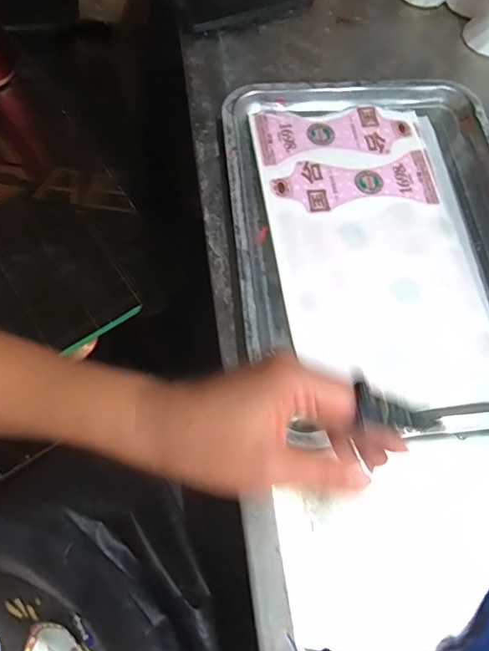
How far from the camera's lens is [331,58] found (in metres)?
0.549

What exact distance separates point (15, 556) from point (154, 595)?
95 mm

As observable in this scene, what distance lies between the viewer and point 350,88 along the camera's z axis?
1.615 ft

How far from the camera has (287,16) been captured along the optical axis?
1.837 feet

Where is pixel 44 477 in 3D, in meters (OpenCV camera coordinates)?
(-0.174, 0.132, 0.451)

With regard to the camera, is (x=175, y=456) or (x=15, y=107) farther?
(x=15, y=107)

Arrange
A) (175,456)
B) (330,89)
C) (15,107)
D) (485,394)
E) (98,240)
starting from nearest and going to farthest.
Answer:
1. (175,456)
2. (485,394)
3. (330,89)
4. (98,240)
5. (15,107)

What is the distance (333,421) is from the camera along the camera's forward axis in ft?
0.829

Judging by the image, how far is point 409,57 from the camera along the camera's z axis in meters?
0.545

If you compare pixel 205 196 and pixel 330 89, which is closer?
pixel 205 196

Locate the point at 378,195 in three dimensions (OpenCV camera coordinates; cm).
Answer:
(12.3, -11.9, 45.3)

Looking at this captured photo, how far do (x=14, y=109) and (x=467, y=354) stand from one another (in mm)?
683

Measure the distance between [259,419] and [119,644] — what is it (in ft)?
0.582

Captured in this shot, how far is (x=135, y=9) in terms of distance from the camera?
71.4 centimetres

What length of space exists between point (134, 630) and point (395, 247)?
343 millimetres

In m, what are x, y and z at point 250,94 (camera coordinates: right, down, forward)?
(0.006, -0.224, 0.476)

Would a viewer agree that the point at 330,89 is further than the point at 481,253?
Yes

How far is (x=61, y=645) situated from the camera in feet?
0.892

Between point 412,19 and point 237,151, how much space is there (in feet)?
1.032

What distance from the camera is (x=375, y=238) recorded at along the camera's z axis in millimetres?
438

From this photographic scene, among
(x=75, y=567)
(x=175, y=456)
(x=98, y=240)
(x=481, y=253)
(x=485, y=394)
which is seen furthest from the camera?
(x=98, y=240)

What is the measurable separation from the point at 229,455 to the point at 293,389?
45 millimetres

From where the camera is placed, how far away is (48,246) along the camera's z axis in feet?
1.909
